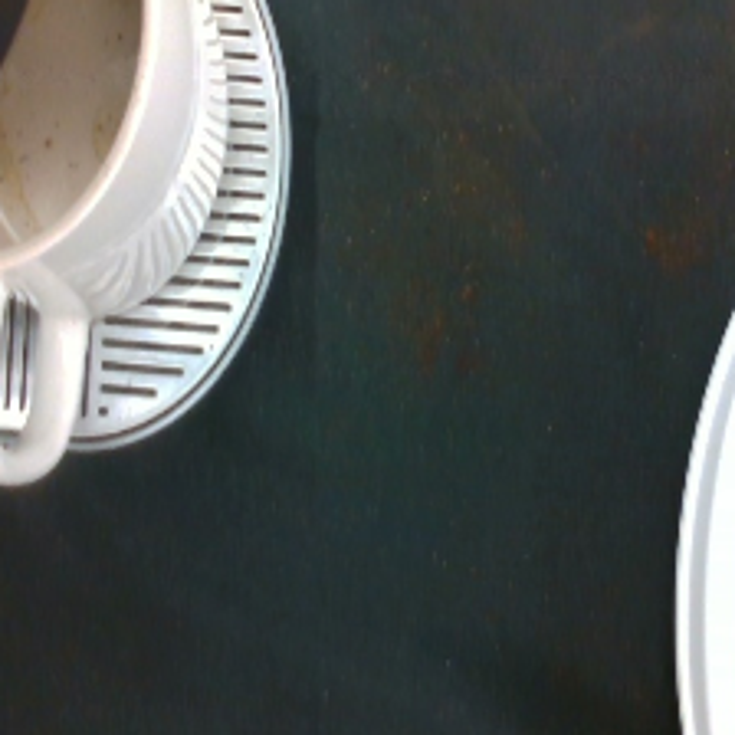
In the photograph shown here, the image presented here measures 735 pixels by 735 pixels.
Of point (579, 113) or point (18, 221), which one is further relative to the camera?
point (579, 113)

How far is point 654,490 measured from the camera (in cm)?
32.1

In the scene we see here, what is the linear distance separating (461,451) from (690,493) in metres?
0.09

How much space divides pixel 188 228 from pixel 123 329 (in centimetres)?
3.9

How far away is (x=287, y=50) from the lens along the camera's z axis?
325mm

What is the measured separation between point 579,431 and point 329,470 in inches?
3.93

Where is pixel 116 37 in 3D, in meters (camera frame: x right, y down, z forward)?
(-0.094, -0.079, 0.292)

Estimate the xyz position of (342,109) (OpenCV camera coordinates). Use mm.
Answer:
(-15, -69, 324)

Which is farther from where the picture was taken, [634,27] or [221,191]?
[634,27]

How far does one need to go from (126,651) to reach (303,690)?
6.9cm

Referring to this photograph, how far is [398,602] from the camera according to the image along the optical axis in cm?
31.8

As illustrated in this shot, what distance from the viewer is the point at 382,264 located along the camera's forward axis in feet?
1.06

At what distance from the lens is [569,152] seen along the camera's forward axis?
1.066 feet

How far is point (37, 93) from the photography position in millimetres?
292

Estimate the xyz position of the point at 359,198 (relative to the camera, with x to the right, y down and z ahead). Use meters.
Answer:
(-0.008, -0.046, 0.323)

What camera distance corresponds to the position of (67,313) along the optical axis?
0.26 m

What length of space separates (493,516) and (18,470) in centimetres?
17.3

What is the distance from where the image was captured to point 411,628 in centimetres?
31.8

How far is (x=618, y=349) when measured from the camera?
323 millimetres

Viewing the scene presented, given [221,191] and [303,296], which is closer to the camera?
[221,191]

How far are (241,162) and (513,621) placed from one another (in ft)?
0.52
